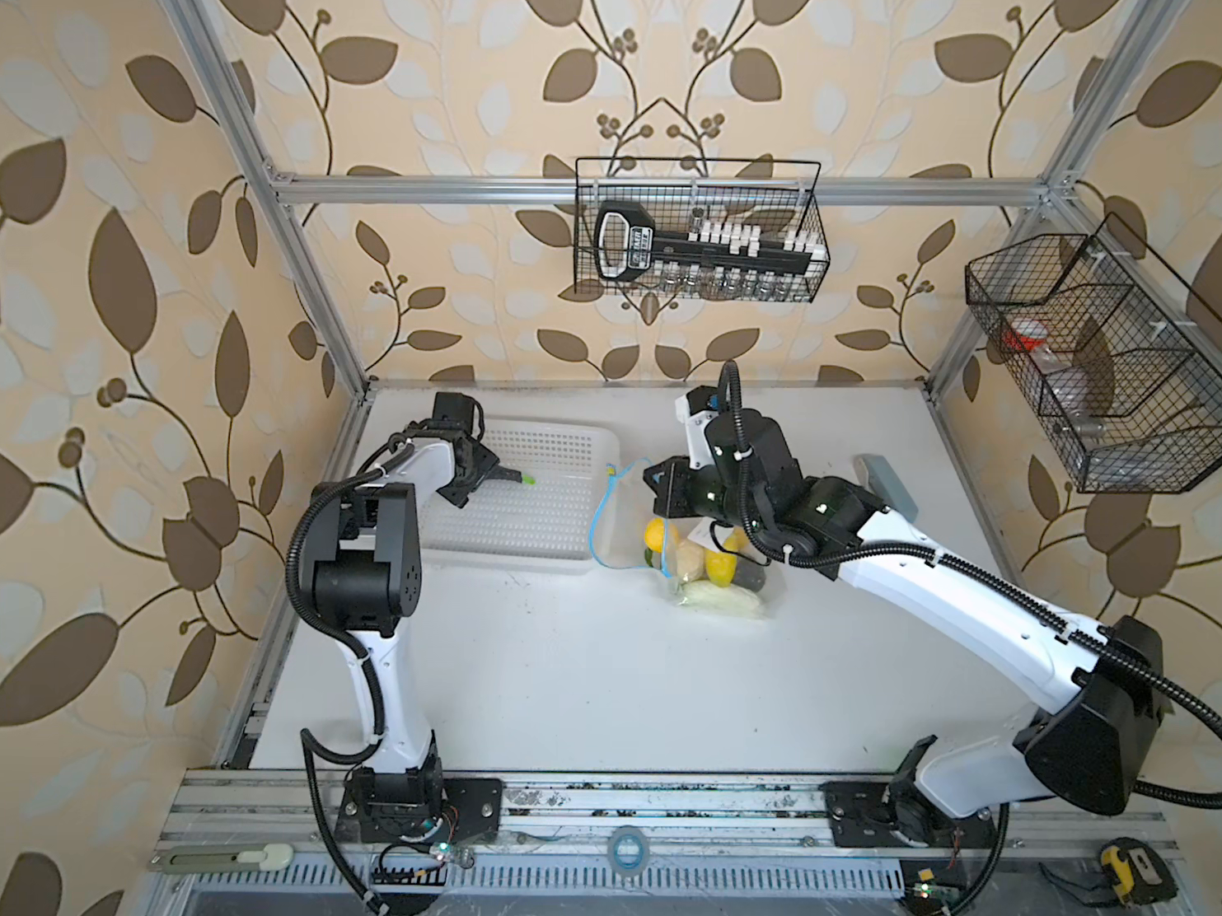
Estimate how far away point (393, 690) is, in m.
0.60
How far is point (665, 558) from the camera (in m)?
0.90
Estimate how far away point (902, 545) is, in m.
0.49
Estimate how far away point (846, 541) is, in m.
0.51
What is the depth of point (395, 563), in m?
0.55
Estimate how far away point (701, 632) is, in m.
0.91
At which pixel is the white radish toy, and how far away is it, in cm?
(736, 601), 89.2 cm
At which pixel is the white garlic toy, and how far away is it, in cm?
(690, 563), 89.4 cm
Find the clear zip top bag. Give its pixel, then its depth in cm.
(708, 568), 88.9 cm
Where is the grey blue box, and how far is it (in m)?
(877, 475), 1.024 m
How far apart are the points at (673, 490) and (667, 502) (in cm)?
1.5
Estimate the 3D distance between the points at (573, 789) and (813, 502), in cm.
51.7
